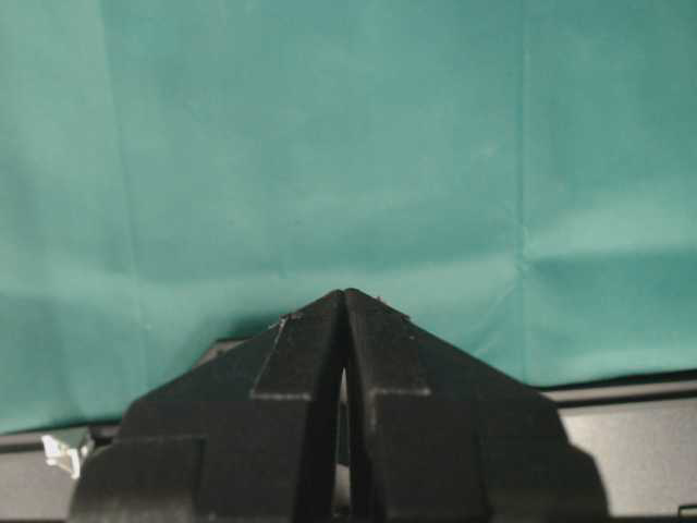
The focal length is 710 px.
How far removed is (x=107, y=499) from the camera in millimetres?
69

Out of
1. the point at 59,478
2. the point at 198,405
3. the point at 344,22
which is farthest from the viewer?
the point at 59,478

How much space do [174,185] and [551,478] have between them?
1.148 feet

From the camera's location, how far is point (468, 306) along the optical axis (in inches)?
16.78

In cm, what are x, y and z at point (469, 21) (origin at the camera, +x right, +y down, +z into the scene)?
(6.7, -13.4, 37.7)

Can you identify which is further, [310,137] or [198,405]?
[310,137]

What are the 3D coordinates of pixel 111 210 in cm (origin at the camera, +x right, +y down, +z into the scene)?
(-13.0, -3.4, 39.6)

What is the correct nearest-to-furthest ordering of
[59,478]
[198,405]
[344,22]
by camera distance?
[198,405] < [344,22] < [59,478]

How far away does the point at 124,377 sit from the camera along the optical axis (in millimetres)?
427

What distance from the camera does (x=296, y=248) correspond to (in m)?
0.409

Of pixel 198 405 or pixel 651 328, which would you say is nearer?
pixel 198 405

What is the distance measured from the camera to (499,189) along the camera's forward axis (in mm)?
405

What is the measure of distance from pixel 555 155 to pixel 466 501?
36.1 cm

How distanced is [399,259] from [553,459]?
0.342m

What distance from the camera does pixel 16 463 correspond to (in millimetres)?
439

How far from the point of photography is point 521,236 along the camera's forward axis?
1.360ft

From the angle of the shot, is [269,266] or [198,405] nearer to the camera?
[198,405]

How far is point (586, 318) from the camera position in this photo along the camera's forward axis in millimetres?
433

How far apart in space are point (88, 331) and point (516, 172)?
0.265 metres

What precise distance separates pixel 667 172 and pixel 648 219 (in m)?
0.029

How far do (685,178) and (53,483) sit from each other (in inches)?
16.75

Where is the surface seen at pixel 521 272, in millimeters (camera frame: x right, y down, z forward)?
(105, 0, 421)

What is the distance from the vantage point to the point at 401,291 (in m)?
0.421
